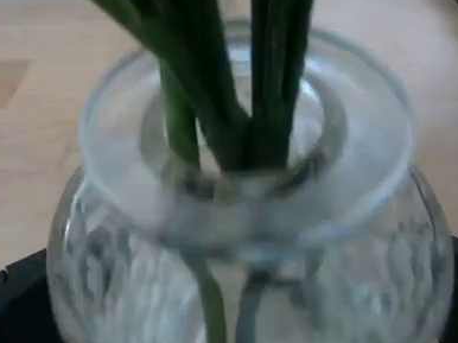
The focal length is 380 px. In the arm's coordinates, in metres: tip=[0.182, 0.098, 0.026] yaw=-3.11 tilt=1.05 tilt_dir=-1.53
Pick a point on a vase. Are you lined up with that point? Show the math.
Vase: pixel (313, 240)
Spot straight below the gripper: (255, 237)
Gap right in the image ≈ 0.009 m
Gap up in the image ≈ -0.016 m
Image right, in the arm's axes = (cos(yaw), sin(yaw)) = (cos(-3.11), sin(-3.11)) = (-1.000, -0.032)
Image up, in the arm's axes = (-sin(yaw), cos(yaw)) = (0.032, -1.000)
Move = gap right × image right + gap up × image up = 0.009 × (-1.000, -0.032) + (-0.016) × (0.032, -1.000) = (-0.010, 0.016) m
New position = tip + move = (0.182, 0.098) + (-0.010, 0.016) = (0.172, 0.114) m
Distance to move = √((-0.010)² + 0.016²) = 0.019 m
Lined up (within 0.02 m)? 0.019 < 0.02, so yes
